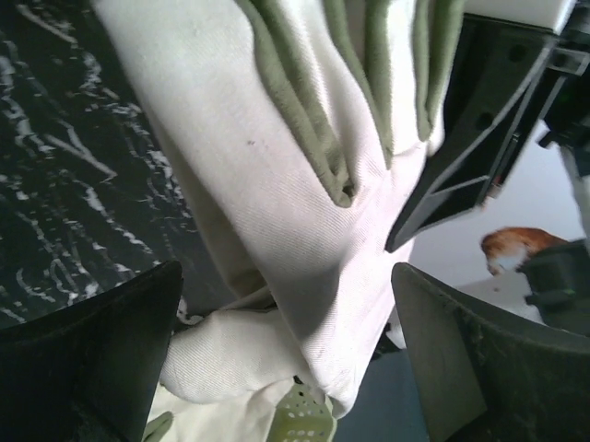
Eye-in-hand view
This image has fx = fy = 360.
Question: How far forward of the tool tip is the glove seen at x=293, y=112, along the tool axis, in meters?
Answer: Roughly 0.006 m.

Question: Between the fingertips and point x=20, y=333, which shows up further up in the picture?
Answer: The fingertips.

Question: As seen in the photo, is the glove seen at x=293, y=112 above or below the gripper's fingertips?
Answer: Above.

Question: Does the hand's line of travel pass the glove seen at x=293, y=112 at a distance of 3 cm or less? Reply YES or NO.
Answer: NO

